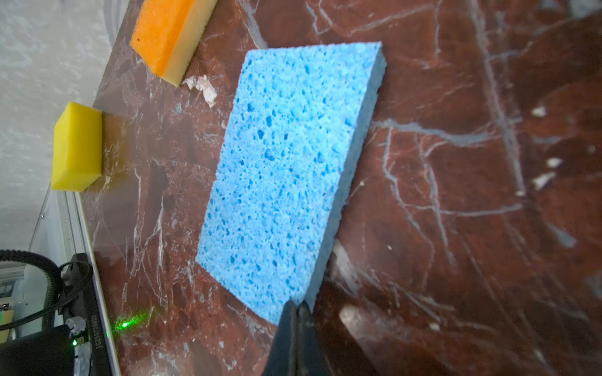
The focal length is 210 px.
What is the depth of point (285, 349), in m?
0.07
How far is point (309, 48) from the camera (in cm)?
9.8
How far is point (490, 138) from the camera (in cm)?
7.3
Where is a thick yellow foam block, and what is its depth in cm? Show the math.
Pixel: (78, 128)
Endpoints: (75, 191), (80, 104)
Apparent span = √((80 - 75)² + (191 - 104)²) = 87 px
Actual span ≈ 10.2 cm
Distance from the camera = focal length × actual span / apparent span = 210 × 10.2 / 87 = 24.6 cm
